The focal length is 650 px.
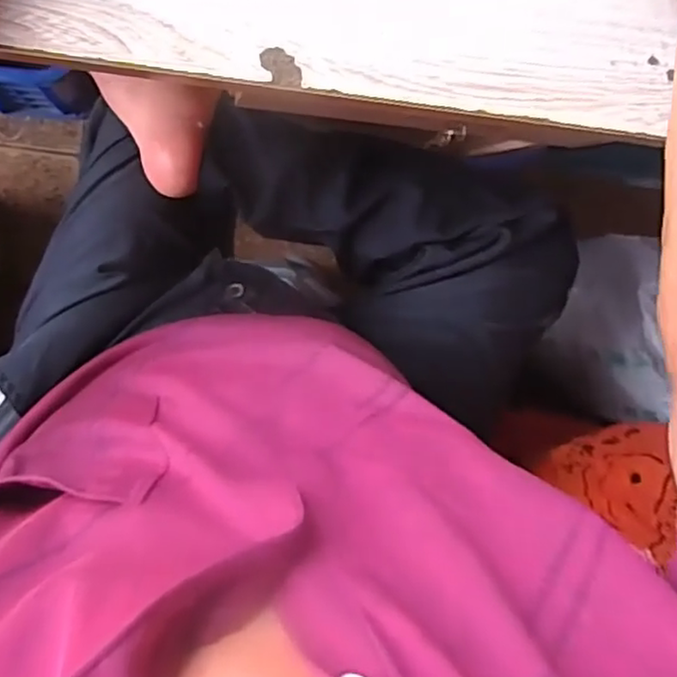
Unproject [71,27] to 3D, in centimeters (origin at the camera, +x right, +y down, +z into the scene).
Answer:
(-14.4, -16.8, 31.7)

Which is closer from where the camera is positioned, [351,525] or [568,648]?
[568,648]

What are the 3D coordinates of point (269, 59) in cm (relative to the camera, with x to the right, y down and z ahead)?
(-3.9, -15.8, 34.9)

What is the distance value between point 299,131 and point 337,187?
0.060 m

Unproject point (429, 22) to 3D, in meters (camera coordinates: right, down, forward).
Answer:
(0.053, -0.185, 0.367)

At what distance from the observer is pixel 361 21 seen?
0.357 metres

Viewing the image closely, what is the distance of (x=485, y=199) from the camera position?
60.0cm

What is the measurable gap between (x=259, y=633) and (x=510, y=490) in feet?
0.478

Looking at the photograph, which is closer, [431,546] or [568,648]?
[568,648]

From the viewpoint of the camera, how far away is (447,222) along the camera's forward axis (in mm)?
590

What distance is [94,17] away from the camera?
319 millimetres

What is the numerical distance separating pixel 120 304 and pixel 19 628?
31.3cm

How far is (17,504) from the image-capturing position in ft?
0.973

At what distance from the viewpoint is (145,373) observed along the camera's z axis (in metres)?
0.399

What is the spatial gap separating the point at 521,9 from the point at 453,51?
50 mm

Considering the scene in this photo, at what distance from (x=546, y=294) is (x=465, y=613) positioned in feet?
1.394

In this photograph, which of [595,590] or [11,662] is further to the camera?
[595,590]

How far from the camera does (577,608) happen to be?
0.263 m

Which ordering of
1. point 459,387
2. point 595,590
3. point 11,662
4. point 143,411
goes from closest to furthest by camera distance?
point 11,662, point 595,590, point 143,411, point 459,387

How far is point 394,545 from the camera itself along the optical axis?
27.1 cm

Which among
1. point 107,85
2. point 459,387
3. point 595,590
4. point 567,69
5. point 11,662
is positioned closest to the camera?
point 11,662

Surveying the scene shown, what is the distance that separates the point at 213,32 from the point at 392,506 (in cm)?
26.1

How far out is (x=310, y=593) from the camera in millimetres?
234
